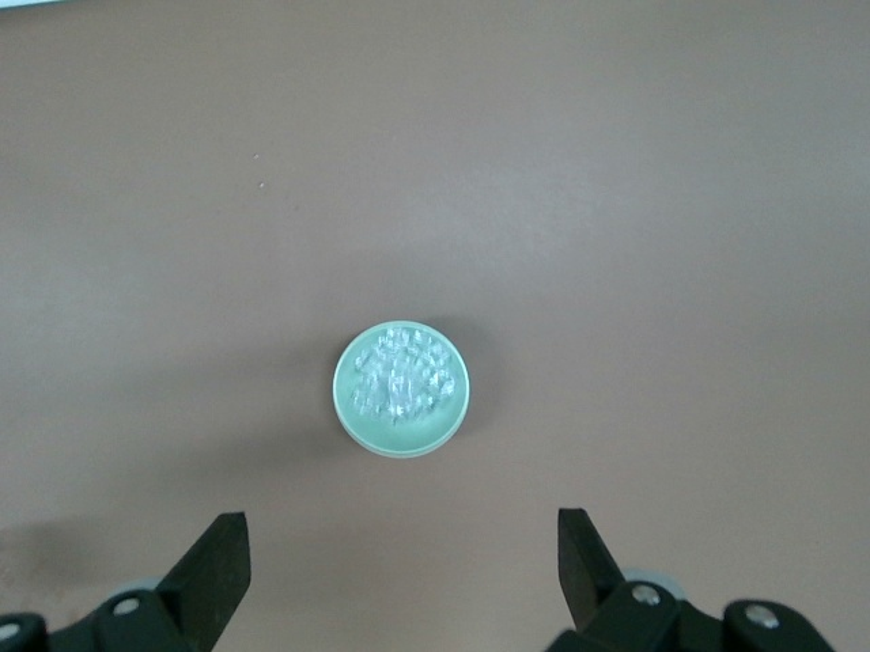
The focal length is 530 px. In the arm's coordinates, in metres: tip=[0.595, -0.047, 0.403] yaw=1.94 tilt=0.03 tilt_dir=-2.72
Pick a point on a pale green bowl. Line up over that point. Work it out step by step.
Pale green bowl: pixel (415, 438)
Spot straight below the gripper: (424, 355)
Gap right in the picture ≈ -0.011 m
Gap up in the picture ≈ -0.085 m
Picture right, in the arm's axes = (cos(yaw), sin(yaw)) = (cos(1.94), sin(1.94)) = (-0.361, 0.933)
Picture up, in the arm's axes = (-sin(yaw), cos(yaw)) = (-0.933, -0.361)
Move = gap right × picture right + gap up × picture up = -0.011 × (-0.361, 0.933) + (-0.085) × (-0.933, -0.361) = (0.083, 0.020) m
Target = tip + move = (0.595, -0.047) + (0.083, 0.020) = (0.678, -0.027) m
Distance to move = √(0.083² + 0.020²) = 0.085 m
Lined up already (within 0.02 m)? 0.085 ≥ 0.02, so no
